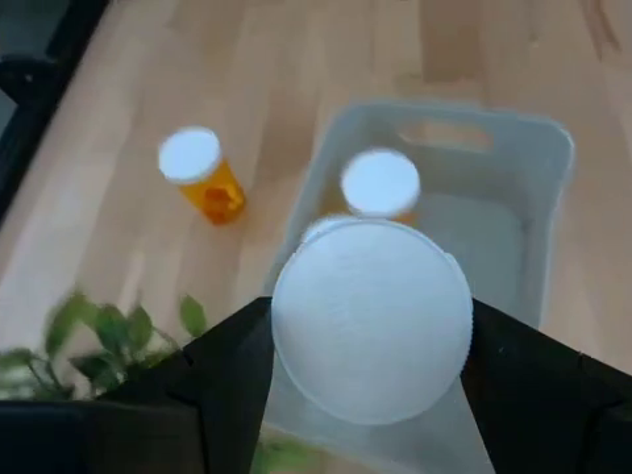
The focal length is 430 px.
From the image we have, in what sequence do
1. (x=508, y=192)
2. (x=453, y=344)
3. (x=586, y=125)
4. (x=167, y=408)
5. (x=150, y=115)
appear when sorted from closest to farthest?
(x=167, y=408), (x=453, y=344), (x=508, y=192), (x=586, y=125), (x=150, y=115)

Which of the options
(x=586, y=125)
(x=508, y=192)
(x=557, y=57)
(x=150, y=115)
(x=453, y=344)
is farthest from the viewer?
(x=150, y=115)

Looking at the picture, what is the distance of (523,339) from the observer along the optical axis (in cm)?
7.8

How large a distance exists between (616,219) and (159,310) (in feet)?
1.001

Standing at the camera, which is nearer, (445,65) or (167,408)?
(167,408)

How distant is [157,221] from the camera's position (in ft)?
1.088

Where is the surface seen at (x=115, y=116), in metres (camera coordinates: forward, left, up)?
(0.405, 0.193, 0.116)

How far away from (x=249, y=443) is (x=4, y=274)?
33.2cm

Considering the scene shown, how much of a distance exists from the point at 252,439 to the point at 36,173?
0.398 metres

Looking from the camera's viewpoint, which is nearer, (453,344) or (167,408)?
(167,408)

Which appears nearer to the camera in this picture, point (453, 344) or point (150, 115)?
point (453, 344)

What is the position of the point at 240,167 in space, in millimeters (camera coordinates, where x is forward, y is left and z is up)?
(349, 62, 57)

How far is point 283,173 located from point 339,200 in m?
0.095

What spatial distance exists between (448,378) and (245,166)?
29.0cm

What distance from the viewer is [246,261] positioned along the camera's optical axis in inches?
11.75

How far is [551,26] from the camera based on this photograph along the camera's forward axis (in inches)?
14.09

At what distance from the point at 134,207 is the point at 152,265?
62 mm

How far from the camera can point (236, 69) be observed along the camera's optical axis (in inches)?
16.02

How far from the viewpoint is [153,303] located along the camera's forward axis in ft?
0.958

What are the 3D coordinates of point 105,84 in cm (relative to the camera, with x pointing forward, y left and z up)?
(43.1, 21.4, 15.5)

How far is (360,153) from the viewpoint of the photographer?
0.276 metres

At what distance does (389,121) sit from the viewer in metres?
0.263

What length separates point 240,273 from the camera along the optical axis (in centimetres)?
29.4
